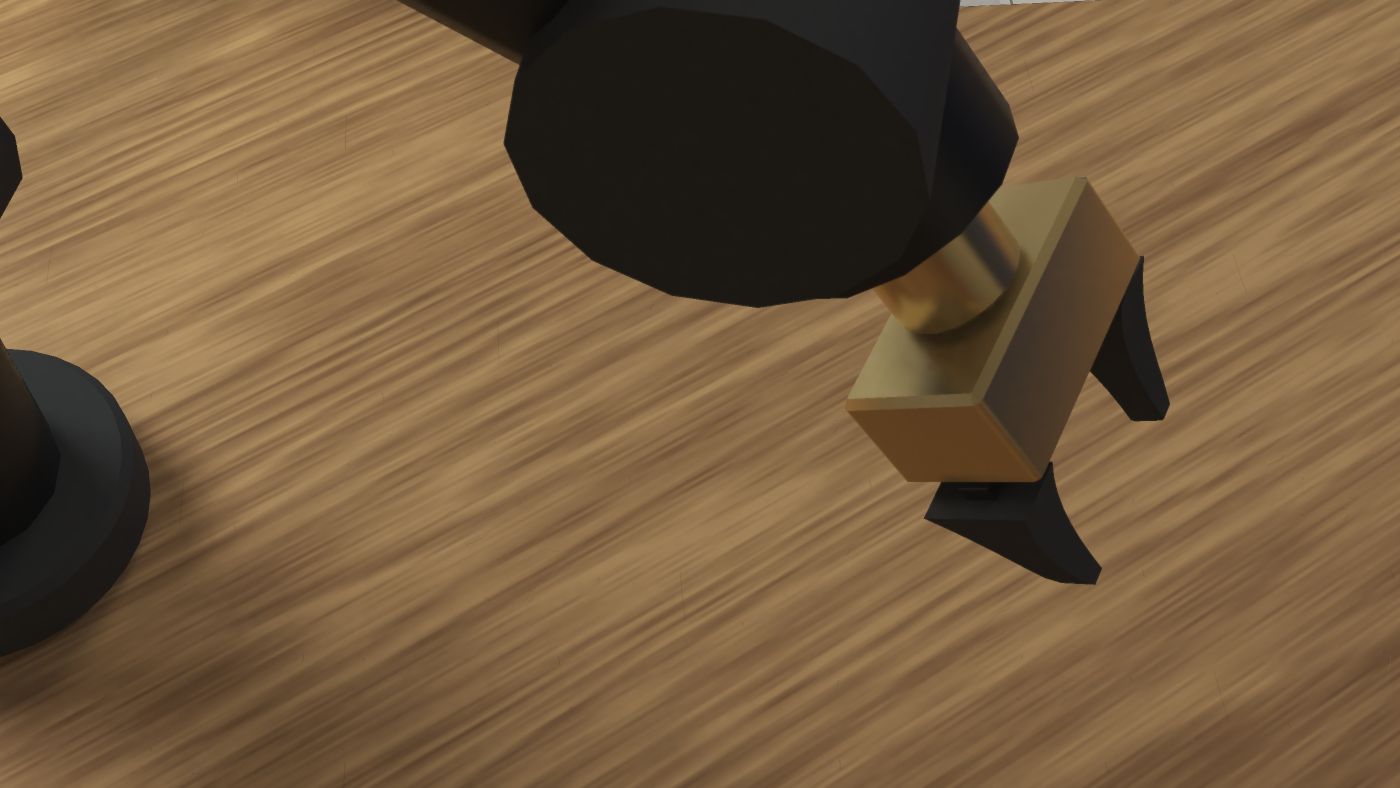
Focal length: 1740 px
I need to know which of point (98, 230) and point (20, 465) is farther from the camera. point (98, 230)
Please tell me the depth of point (91, 252) as seen from the camera. [inches] No need to be exact. about 33 inches
How far is point (20, 465) away from point (91, 252)? [inches] No need to be exact. about 7 inches
i need the depth for point (1072, 275)
[inches] No need to be exact. about 20 inches
I'd like the distance from the camera to point (26, 330). [inches] No need to be exact. about 32 inches
I'd like the distance from the camera to point (1075, 432). [inches] No need to be exact. about 31 inches
Compute the depth of point (463, 163) in camera coordinates. [inches] No need to be exact. about 34 inches
Could you tell me how far apart point (26, 330) and point (463, 163) really are? [inches] No need to be exact. about 9 inches
